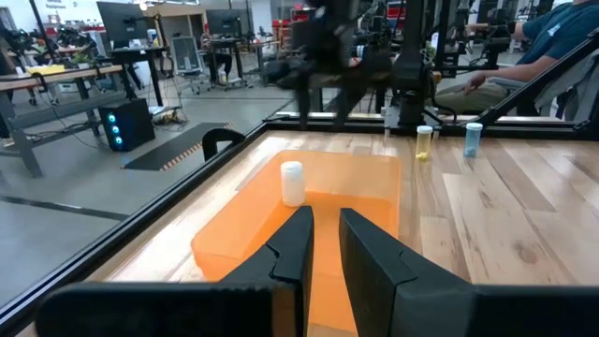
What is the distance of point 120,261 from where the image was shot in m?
0.366

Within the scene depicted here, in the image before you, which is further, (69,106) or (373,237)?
(69,106)

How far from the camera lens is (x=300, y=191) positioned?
17.71 inches

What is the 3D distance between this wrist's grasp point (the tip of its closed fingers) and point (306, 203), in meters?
0.352

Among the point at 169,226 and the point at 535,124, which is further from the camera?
the point at 535,124

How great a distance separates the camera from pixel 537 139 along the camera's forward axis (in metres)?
0.642

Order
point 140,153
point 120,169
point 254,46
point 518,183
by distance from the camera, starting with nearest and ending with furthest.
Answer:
point 518,183, point 120,169, point 140,153, point 254,46

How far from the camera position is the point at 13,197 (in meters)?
2.366

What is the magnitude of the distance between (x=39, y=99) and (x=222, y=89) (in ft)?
7.844

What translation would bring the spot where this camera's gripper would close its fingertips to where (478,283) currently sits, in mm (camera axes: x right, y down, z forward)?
(168, 93, 193)

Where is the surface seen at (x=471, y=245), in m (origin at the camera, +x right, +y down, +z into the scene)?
(0.199, 0.087, 0.354)

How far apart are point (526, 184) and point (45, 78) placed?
287.3cm

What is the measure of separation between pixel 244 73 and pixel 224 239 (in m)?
4.950

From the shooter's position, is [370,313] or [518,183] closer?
[370,313]

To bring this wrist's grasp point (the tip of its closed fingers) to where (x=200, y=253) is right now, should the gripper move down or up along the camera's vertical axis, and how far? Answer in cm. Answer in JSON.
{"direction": "down", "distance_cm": 5.4}

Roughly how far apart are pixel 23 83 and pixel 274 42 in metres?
3.245

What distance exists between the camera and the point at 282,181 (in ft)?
1.466

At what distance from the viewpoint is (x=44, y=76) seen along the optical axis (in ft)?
7.103

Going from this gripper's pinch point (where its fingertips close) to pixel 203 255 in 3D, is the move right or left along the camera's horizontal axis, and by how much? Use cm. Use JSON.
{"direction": "left", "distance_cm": 9.8}

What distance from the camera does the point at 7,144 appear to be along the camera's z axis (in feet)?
10.488

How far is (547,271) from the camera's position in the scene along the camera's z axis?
12.26 inches

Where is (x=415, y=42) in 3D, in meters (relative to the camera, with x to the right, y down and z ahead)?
(0.235, -0.268, 0.626)

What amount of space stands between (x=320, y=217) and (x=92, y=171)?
3015 millimetres

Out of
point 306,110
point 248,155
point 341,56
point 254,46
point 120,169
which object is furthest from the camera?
point 254,46

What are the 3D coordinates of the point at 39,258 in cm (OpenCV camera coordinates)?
(-146.0, 48.6, 166.8)

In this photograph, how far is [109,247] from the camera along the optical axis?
1.235ft

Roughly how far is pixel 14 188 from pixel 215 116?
197.2 centimetres
